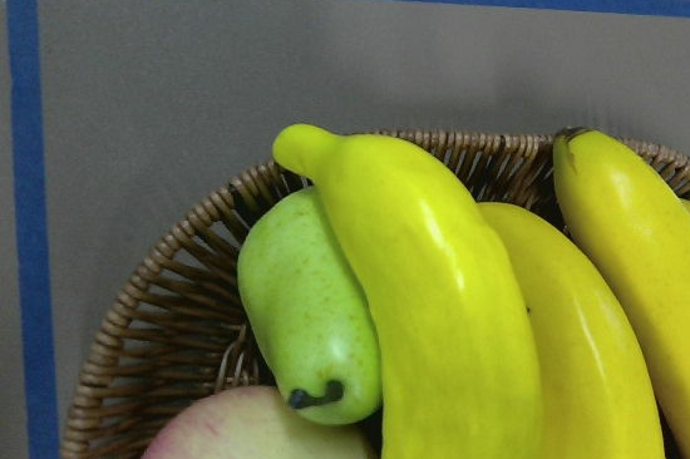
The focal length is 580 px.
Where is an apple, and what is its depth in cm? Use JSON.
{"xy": [238, 447], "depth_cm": 16.4}
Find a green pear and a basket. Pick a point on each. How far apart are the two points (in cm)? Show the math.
Green pear: at (307, 309), depth ≈ 15.7 cm
Basket: at (163, 320), depth ≈ 19.8 cm
Difference across the image ≈ 5.7 cm
Depth difference = 19.8 − 15.7 = 4.1 cm
Distance = √(difference across the image² + depth difference²) = √(5.7² + 4.1²) = 7.0 cm
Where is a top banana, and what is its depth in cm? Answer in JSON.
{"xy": [439, 309], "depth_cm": 13.6}
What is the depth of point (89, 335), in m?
0.21
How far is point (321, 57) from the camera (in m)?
0.25
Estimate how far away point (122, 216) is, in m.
0.22
